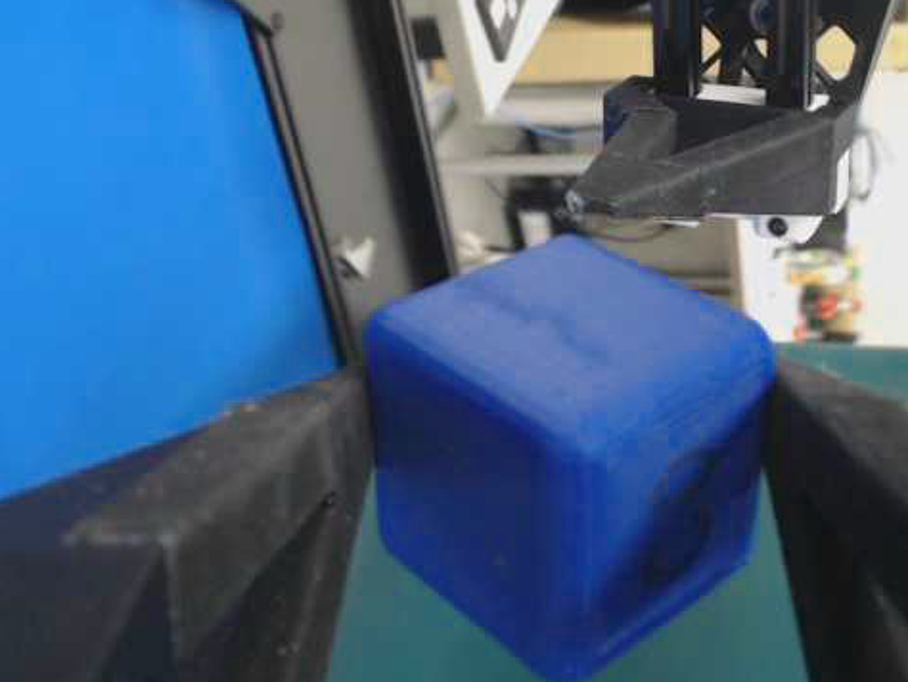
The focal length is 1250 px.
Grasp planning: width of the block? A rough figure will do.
5cm
